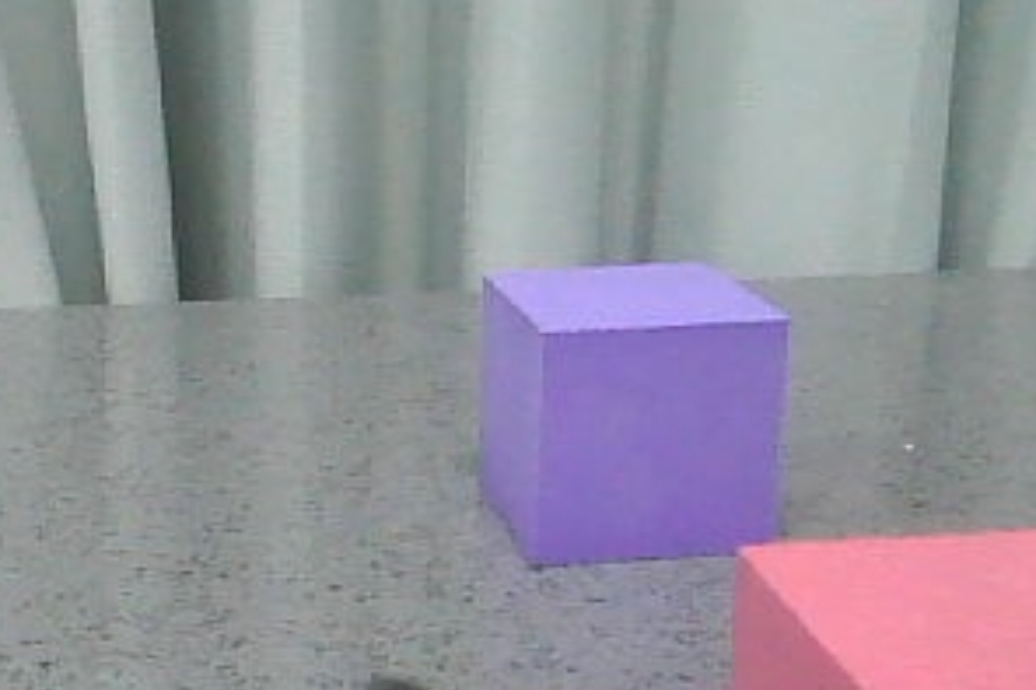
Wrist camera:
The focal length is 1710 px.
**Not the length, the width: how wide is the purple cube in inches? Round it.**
3in

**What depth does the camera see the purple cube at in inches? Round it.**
16in

